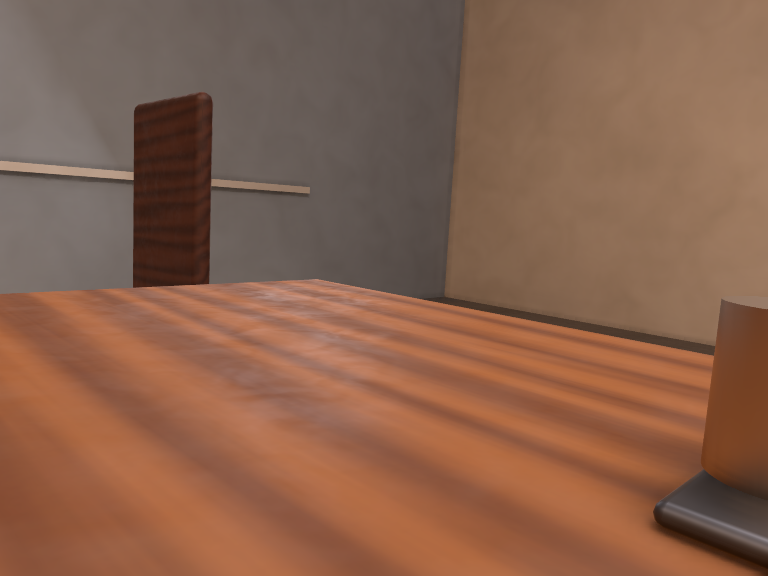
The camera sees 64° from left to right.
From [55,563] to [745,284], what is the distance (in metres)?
4.941

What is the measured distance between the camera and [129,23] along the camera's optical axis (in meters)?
3.818

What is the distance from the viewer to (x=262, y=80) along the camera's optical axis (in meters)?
4.521

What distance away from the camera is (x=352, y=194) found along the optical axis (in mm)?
5272

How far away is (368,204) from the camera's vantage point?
5.417 m

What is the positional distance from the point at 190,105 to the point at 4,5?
8.644 feet

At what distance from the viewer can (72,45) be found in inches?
142.18

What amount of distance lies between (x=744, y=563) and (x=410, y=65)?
5.793 metres

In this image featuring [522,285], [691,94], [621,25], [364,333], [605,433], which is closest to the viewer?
[605,433]

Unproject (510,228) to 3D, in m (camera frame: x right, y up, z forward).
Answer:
(1.183, 0.556, 5.701)

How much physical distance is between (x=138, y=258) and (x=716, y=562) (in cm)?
187.5

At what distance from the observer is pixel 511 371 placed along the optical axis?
13.39 inches

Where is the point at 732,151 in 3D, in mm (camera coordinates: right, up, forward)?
(2480, 971, 4338)

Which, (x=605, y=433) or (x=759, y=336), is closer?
(x=759, y=336)

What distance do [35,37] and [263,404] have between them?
158.74 inches

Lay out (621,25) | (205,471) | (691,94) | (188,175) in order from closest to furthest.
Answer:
(205,471) < (188,175) < (691,94) < (621,25)

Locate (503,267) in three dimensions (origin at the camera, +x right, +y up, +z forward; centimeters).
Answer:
(113.2, 19.4, 577.7)

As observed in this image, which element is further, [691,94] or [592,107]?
[592,107]

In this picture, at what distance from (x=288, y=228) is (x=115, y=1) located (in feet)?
6.289

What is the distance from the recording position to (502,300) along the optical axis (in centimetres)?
580.3

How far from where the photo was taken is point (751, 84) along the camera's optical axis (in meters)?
4.234

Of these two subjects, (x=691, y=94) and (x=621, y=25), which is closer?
(x=691, y=94)

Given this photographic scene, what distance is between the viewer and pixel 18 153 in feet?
11.451
